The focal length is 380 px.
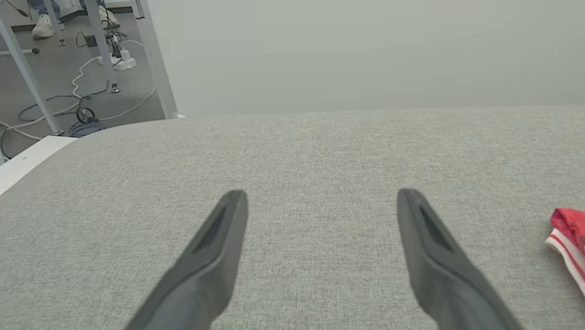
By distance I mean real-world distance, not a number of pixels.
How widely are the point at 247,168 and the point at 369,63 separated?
1.283ft

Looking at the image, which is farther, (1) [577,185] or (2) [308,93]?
(2) [308,93]

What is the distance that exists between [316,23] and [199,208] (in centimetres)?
42.8

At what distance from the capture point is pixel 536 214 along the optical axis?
9.92 inches

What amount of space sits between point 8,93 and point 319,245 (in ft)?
6.554

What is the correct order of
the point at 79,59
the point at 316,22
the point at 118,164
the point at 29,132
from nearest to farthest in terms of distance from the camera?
the point at 118,164
the point at 316,22
the point at 29,132
the point at 79,59

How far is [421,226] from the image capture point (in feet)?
0.291

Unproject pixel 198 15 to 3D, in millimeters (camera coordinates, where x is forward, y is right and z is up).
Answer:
(634, -155, 249)

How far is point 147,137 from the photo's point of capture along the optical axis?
0.432 m

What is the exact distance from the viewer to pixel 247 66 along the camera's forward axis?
0.673 m

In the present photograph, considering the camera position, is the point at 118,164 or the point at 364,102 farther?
the point at 364,102

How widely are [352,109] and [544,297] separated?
52.7 cm

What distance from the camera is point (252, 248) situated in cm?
25.6

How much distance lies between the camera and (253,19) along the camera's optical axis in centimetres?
62.5

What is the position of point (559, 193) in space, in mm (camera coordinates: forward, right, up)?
(268, 199, -21)

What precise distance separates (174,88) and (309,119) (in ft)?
1.284

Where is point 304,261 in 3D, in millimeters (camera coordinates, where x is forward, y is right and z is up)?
(241, 8, -63)

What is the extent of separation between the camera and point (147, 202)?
12.42 inches

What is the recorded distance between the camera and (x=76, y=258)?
10.66 inches

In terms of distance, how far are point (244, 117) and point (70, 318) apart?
11.13 inches

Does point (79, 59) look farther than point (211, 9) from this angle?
Yes

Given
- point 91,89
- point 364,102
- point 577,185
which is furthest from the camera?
point 91,89

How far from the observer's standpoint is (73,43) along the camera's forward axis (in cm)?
228.4
